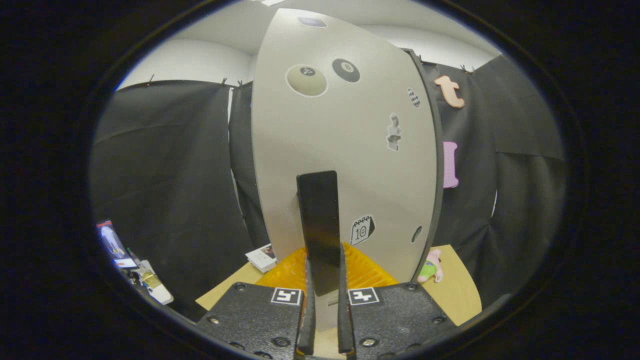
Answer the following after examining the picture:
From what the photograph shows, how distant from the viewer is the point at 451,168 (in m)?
0.377

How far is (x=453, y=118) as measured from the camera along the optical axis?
0.331 metres

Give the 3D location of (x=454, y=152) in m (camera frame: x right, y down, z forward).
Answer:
(0.386, -0.115, 0.363)

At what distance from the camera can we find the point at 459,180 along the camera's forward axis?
39.1 cm

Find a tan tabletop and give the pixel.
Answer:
(457, 290)

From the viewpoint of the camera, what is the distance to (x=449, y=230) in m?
0.454

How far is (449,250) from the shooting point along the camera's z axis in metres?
0.365

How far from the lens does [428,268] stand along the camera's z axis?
29.6 cm

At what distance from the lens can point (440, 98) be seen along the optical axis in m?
0.333

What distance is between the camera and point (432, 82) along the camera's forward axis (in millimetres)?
328

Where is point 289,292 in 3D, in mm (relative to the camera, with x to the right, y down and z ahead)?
(-18, 62, 66)

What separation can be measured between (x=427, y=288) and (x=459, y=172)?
1.286ft
